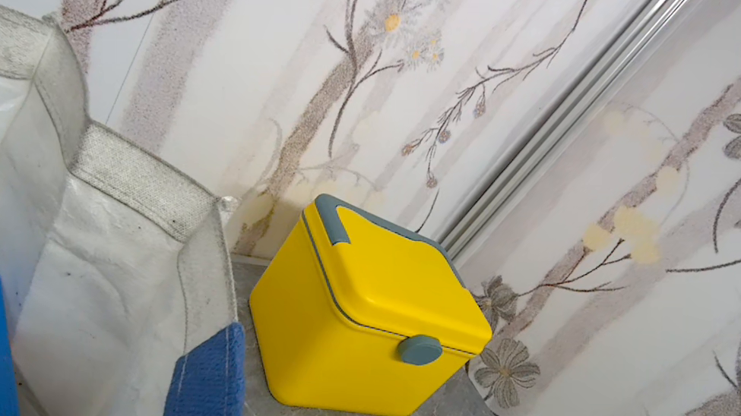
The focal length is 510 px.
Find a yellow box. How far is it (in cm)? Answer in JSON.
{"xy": [369, 319], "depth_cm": 44.4}
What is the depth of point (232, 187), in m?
0.591
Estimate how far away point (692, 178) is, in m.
0.691
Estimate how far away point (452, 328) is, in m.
0.503
